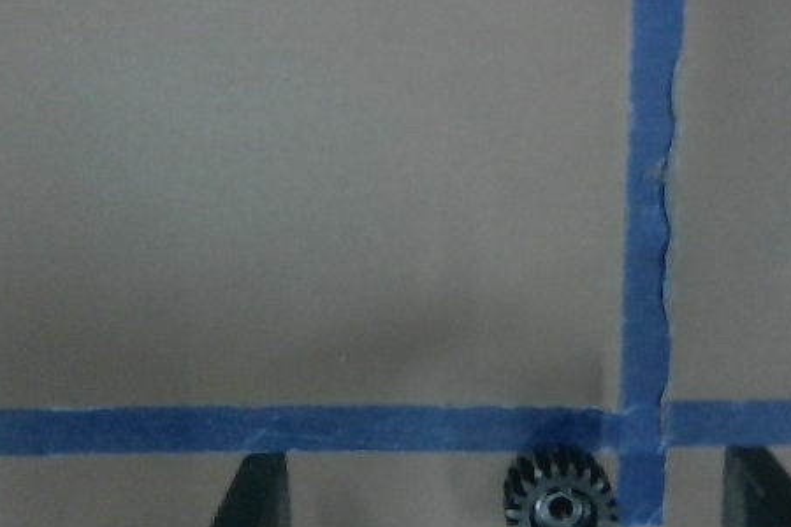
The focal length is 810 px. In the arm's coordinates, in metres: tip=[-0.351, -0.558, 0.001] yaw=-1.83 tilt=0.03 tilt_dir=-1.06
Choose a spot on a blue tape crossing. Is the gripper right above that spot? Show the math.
Blue tape crossing: at (644, 422)
Going straight down, the gripper lands at: (499, 463)
Error right in the picture ≈ 0.029 m
Error up in the picture ≈ 0.007 m
Picture right, in the arm's axes = (cos(yaw), sin(yaw)) = (cos(-1.83), sin(-1.83)) = (-0.256, -0.967)
Picture up, in the arm's axes = (-sin(yaw), cos(yaw)) = (0.967, -0.256)
Move = error right · picture right + error up · picture up = 0.029 · (-0.256, -0.967) + 0.007 · (0.967, -0.256) = (-0.001, -0.030) m
Goal = tip + move = (-0.351, -0.558) + (-0.001, -0.030) = (-0.352, -0.588) m
Length of the move = √((-0.001)² + (-0.030)²) = 0.030 m
Lined up (within 0.02 m)? 0.030 ≥ 0.02, so no
